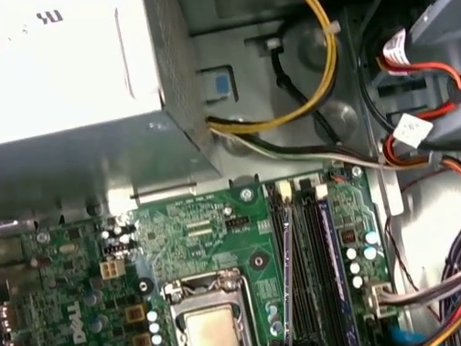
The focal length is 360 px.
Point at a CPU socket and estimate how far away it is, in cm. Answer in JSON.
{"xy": [210, 304], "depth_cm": 22.6}
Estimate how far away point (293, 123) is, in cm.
24.7
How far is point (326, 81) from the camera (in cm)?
18.6
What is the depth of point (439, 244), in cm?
25.3
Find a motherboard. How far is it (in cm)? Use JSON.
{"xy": [145, 301], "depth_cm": 22.9}
